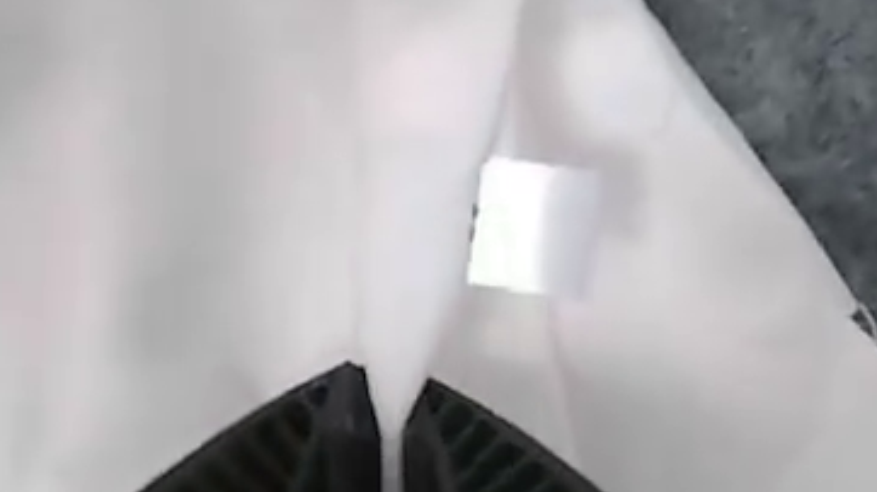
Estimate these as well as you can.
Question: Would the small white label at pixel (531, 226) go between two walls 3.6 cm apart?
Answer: yep

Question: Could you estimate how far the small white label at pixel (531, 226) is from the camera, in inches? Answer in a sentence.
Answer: The depth of the small white label at pixel (531, 226) is 5.6 in.

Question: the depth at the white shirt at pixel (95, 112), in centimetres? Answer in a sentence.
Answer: The distance from the camera to the white shirt at pixel (95, 112) is 13.6 cm.

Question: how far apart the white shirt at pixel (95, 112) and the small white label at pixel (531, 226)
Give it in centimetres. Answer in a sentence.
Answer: The real-world distance between the white shirt at pixel (95, 112) and the small white label at pixel (531, 226) is approximately 5.7 cm.

